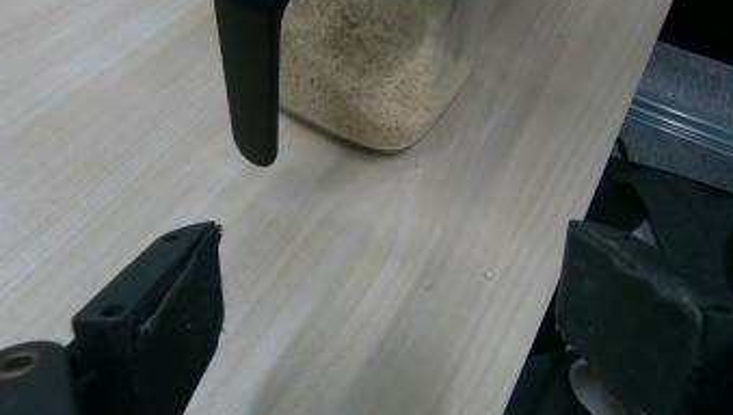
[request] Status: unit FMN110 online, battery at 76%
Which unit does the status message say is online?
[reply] FMN110
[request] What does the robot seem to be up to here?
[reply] Probably reaching for the container's handle
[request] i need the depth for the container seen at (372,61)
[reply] Depth: 0.153 metres.
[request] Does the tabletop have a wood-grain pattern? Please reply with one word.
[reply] Yes
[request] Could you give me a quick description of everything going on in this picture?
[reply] A clear container holding pale grains sits on a light wood-grain table, with a black handle in front of it. Two dark gripper jaws reach in from the left and right, and a few loose grains lie on the tabletop. Past the table's right edge there is a dark, cluttered area with some grey surfaces.
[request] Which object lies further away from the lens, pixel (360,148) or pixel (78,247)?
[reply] My answer is pixel (360,148).
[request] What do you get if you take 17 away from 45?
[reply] 28
